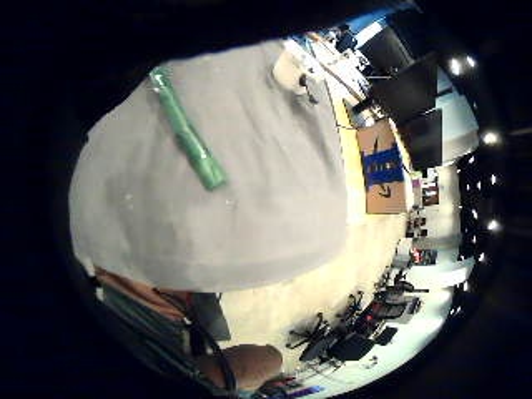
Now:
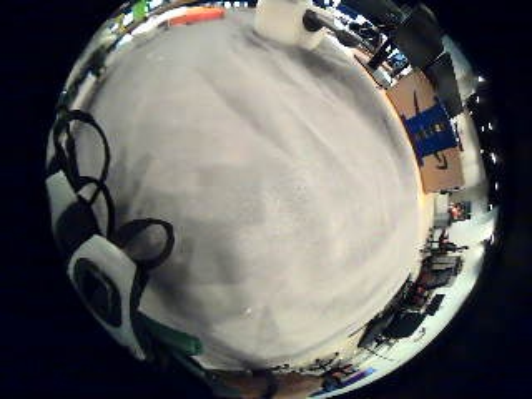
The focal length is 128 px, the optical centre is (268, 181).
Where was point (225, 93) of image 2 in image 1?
[246, 110]
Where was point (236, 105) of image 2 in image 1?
[249, 117]
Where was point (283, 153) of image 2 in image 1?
[261, 142]
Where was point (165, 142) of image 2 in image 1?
[217, 120]
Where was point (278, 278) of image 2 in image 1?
[245, 188]
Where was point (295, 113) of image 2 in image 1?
[272, 129]
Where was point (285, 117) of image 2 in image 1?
[267, 129]
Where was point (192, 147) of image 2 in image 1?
[228, 126]
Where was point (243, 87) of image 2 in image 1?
[254, 110]
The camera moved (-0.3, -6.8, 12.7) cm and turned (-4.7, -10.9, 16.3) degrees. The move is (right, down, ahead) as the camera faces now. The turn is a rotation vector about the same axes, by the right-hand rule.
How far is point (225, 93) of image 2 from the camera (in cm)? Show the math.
Match in image 1: (246, 110)
Lens distortion: too large to triangulate
Depth ≈ 9.1 cm
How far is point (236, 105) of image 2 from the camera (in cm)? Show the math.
Match in image 1: (249, 117)
Lens distortion: too large to triangulate
Depth ≈ 9.1 cm
